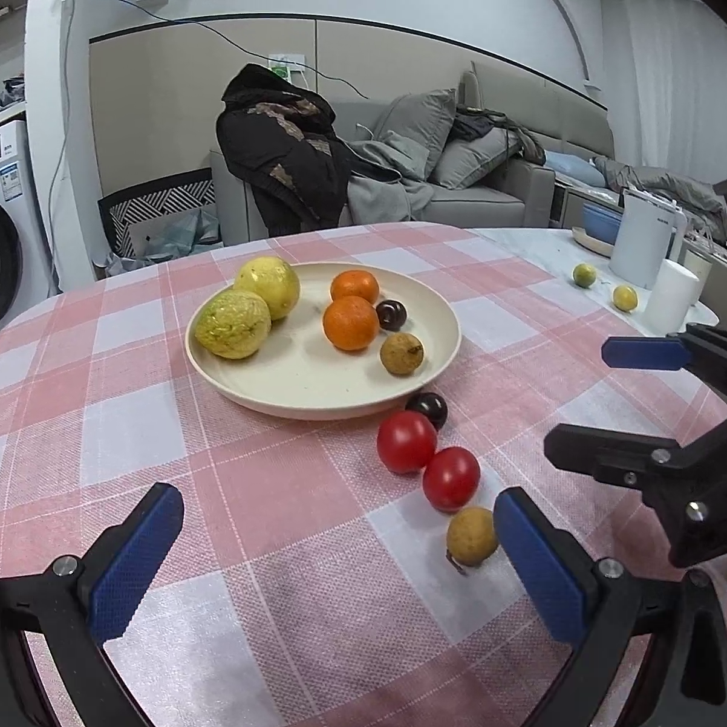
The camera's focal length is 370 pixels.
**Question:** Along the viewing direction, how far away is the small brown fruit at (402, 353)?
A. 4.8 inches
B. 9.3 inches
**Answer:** B

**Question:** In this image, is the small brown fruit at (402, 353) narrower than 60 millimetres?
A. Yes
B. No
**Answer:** A

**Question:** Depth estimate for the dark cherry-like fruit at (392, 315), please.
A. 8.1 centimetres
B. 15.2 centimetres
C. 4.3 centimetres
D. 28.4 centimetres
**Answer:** D

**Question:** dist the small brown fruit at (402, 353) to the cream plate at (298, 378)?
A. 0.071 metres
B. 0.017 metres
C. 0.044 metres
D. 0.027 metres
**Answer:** A

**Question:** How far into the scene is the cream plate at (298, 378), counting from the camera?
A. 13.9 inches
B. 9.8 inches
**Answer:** B

